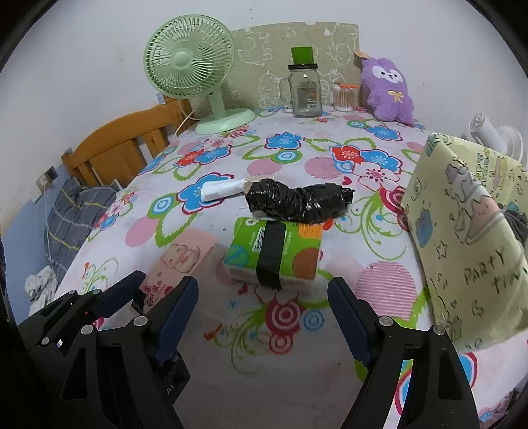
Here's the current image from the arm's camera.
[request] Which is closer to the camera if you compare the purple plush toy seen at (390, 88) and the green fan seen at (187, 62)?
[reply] The green fan
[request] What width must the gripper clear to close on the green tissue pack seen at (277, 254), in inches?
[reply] Approx. 2.8 in
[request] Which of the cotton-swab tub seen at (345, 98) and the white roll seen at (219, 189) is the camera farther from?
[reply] The cotton-swab tub
